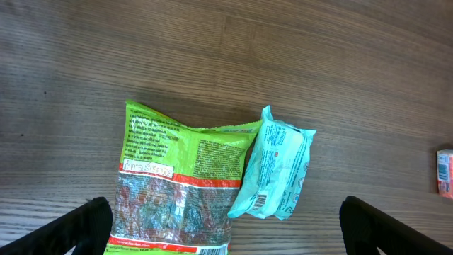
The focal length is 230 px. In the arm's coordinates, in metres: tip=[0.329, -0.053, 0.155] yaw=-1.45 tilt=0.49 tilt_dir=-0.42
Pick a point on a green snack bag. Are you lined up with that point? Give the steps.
Green snack bag: at (181, 163)
Going straight down, the gripper lands at: (189, 156)
Error right in the image ≈ -0.007 m
Error up in the image ≈ -0.006 m
Image right, in the arm's axes = (cos(yaw), sin(yaw)) = (cos(-1.45), sin(-1.45)) = (0.121, -0.993)
Image up, in the arm's axes = (-sin(yaw), cos(yaw)) = (0.993, 0.121)
Move = error right * image right + error up * image up = -0.007 * (0.121, -0.993) + (-0.006) * (0.993, 0.121) = (-0.007, 0.006) m
Goal = tip + move = (0.329, -0.053) + (-0.007, 0.006) = (0.322, -0.047) m
Length of the move = sqrt((-0.007)^2 + 0.006^2) = 0.009 m
Lined up (within 0.02 m)? 0.009 < 0.02, so yes
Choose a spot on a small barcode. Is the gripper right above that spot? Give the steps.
Small barcode: at (260, 201)
Going straight down, the gripper lands at: (189, 156)
Error right in the image ≈ 0.075 m
Error up in the image ≈ -0.049 m
Image right, in the arm's axes = (cos(yaw), sin(yaw)) = (cos(-1.45), sin(-1.45)) = (0.121, -0.993)
Image up, in the arm's axes = (-sin(yaw), cos(yaw)) = (0.993, 0.121)
Move = error right * image right + error up * image up = 0.075 * (0.121, -0.993) + (-0.049) * (0.993, 0.121) = (-0.040, -0.080) m
Goal = tip + move = (0.329, -0.053) + (-0.040, -0.080) = (0.289, -0.133) m
Length of the move = sqrt((-0.040)^2 + (-0.080)^2) = 0.089 m
Lined up (within 0.02 m)? 0.089 >= 0.02, so no
